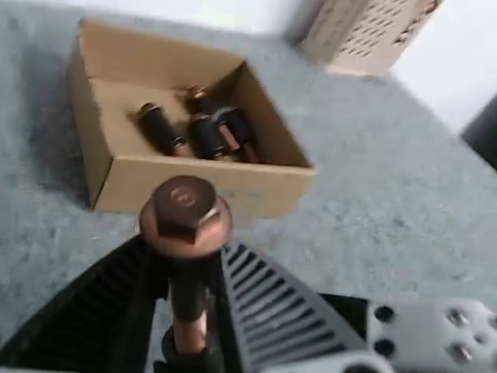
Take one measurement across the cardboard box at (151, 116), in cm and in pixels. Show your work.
True span ≈ 16.4 cm
Edge pixels: (75, 115), (282, 120)
Apparent span = √((282 − 75)² + (120 − 115)²) = 207 px
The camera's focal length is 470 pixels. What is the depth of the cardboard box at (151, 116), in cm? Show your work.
Distance = focal length × true span / apparent span = 470 × 16.4 / 207 = 37.2 cm
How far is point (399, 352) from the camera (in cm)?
12.6
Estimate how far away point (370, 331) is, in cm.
13.5
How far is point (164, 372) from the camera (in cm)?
14.5
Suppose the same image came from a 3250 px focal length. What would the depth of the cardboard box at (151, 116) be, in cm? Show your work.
Distance = focal length × true span / apparent span = 3250 × 16.4 / 207 = 257.5 cm
